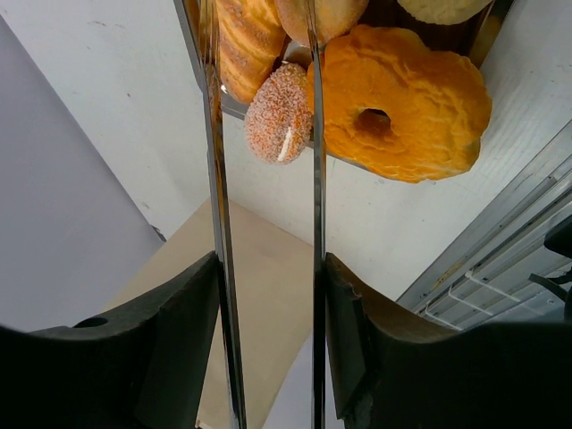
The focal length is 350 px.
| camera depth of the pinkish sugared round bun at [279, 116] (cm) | 30.3 |
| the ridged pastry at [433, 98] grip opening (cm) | 11.2 |
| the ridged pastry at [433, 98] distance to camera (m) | 0.205 |
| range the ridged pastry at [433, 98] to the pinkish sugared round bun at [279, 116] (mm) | 136 |
